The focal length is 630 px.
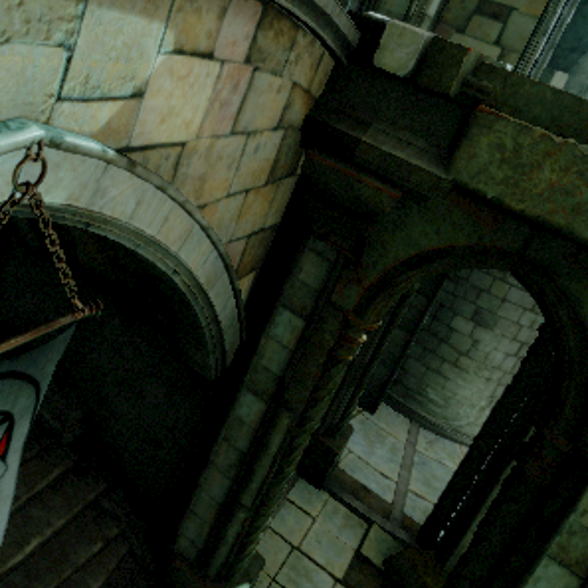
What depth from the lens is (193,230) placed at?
523cm

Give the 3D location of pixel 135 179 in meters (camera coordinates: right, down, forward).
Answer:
(-1.04, -0.76, 3.99)

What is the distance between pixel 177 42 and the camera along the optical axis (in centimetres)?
376

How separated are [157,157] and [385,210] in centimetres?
275

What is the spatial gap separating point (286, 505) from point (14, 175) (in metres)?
10.2

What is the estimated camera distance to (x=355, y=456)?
14256 millimetres

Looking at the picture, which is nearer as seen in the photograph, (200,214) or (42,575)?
(200,214)

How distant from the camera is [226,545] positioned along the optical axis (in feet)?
28.6

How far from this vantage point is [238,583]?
9.16 meters

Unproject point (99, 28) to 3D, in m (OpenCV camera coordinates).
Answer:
(-1.03, -1.41, 3.08)

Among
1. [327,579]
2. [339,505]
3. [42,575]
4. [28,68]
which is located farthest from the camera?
[339,505]

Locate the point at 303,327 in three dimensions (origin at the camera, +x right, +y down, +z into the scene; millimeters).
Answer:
(70, 322, 7396)

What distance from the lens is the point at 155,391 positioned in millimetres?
9080

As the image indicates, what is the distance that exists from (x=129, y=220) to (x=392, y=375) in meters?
11.9

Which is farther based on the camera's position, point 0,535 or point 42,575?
point 42,575

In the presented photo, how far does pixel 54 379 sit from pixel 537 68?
47.2 feet

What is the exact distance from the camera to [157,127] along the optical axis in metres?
4.11

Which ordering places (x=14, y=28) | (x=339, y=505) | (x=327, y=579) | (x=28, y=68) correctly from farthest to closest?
(x=339, y=505)
(x=327, y=579)
(x=28, y=68)
(x=14, y=28)

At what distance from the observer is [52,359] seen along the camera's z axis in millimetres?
4211

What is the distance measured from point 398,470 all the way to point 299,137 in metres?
9.59

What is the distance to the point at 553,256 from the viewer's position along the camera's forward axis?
246 inches

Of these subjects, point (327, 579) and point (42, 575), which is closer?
point (42, 575)

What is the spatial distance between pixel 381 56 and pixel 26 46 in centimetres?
401
